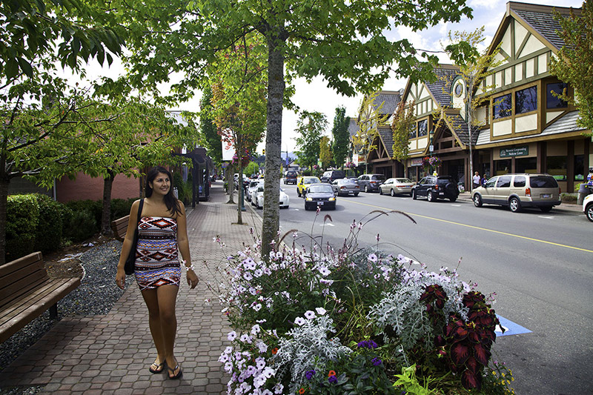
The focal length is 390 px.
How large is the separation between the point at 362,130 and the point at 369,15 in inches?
1903

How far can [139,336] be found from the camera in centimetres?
435

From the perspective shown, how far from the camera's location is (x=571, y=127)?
2077cm

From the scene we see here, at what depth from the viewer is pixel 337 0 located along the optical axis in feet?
16.1

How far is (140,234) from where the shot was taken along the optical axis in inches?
138

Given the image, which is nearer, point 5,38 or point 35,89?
point 5,38

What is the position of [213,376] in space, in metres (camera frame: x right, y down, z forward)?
(-0.74, 1.61, 3.47)

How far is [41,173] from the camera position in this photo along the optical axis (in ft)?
19.1

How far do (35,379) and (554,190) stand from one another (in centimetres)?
1968

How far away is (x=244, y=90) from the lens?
771cm

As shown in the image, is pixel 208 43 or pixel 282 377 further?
pixel 208 43

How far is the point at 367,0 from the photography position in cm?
590

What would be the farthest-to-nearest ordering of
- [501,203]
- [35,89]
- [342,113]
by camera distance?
[342,113]
[501,203]
[35,89]

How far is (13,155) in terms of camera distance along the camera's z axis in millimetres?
5289

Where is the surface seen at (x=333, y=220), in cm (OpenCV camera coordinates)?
(154, 94, 1586)

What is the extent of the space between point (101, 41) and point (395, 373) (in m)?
3.13

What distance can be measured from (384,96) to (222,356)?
59.7 metres

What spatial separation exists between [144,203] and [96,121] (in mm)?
3336

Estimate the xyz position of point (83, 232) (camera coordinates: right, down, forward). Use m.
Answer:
(-5.56, 0.91, 10.07)

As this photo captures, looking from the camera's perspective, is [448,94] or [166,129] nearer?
[166,129]

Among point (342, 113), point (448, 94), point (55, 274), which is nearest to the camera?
point (55, 274)

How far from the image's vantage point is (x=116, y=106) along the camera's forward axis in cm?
629

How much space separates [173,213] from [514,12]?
28436 mm
